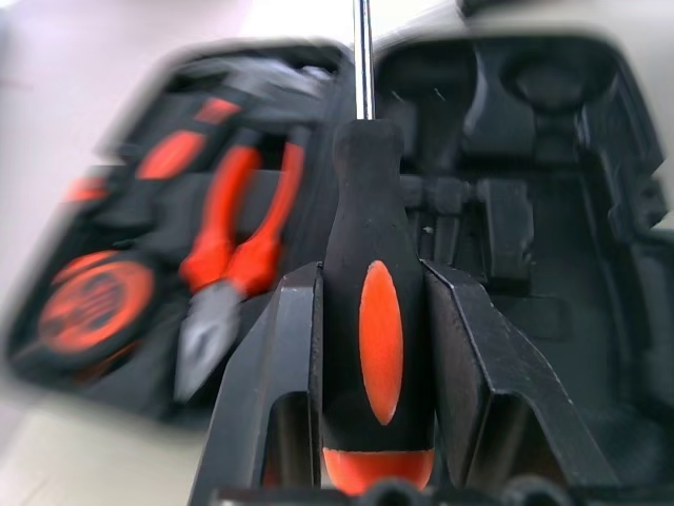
Input: What depth would a depth sensor at the camera report for the black-and-orange handle at x=378, y=349?
Output: 7.5 centimetres.
Input: Tell me: the point at x=167, y=320 or the point at x=492, y=464, which is nearer the camera?
Output: The point at x=492, y=464.
Input: So how far away from us is the point at x=456, y=150 in this picture?
Output: 21.7 centimetres.
